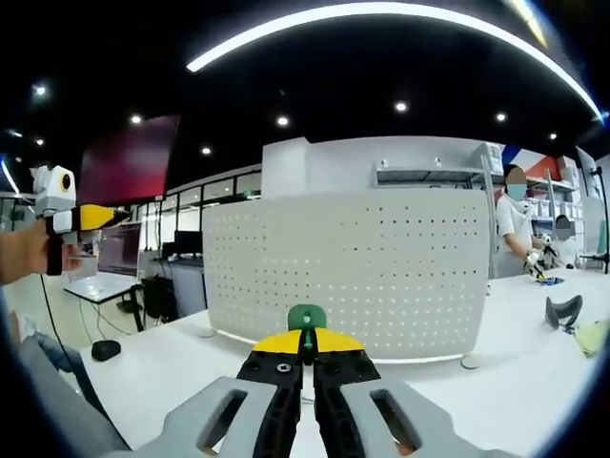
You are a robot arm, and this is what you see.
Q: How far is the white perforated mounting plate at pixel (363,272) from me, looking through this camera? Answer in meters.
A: roughly 0.381 meters
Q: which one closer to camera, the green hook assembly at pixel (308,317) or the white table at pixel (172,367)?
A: the green hook assembly
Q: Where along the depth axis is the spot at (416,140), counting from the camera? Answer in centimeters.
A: roughly 249.4 centimeters
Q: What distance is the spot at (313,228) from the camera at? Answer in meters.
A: roughly 0.416 meters
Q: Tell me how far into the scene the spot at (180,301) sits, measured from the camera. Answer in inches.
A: roughly 80.1 inches
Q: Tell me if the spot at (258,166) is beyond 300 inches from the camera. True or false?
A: false
